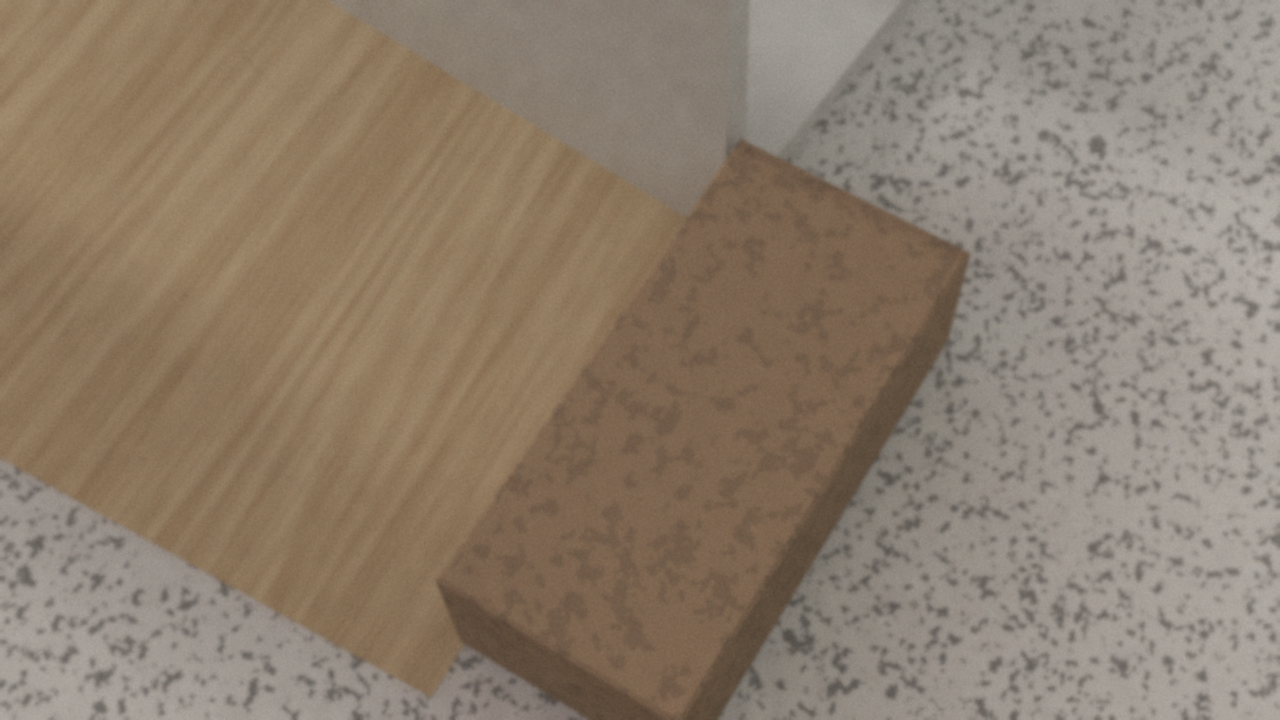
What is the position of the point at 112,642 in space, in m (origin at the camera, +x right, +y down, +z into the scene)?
(-0.098, 0.053, 0.346)

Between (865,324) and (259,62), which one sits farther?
(259,62)

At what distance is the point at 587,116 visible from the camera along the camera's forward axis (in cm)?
37.2

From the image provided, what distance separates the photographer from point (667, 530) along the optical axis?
312 mm

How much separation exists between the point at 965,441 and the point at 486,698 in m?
0.103

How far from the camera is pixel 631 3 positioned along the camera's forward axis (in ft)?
1.069

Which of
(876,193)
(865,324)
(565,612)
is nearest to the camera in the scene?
(565,612)

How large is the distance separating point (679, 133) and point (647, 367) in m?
0.053

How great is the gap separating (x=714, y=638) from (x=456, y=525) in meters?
0.070

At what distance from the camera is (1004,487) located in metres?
0.353

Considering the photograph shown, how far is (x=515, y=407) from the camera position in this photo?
0.363 metres

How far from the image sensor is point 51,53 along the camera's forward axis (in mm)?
404

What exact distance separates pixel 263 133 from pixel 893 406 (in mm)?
148

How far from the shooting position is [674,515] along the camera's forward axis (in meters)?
0.313

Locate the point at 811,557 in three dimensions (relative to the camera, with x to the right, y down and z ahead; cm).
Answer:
(3.1, 3.6, 34.0)

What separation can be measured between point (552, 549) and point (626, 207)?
0.313 ft

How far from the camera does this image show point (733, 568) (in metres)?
0.309

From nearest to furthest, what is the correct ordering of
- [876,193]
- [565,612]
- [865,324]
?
[565,612]
[865,324]
[876,193]

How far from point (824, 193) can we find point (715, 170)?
1.03 inches

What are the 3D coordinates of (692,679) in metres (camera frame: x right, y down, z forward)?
(0.009, 0.052, 0.301)

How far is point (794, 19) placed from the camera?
15.46 inches
